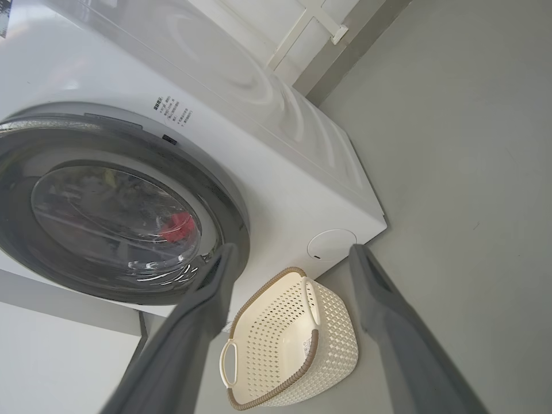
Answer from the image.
<question>What distance separates the spot at (128, 58) from the camera, in inches?</question>
<answer>12.9 inches, roughly.</answer>
<question>For this image, determine the depth of the spot at (472, 175). Give it in inches.</question>
<answer>Around 18.7 inches.</answer>
<question>Taking depth into account, what's the distance between the spot at (472, 175) and the spot at (512, 132), in inches?</question>
<answer>Just about 3.5 inches.</answer>
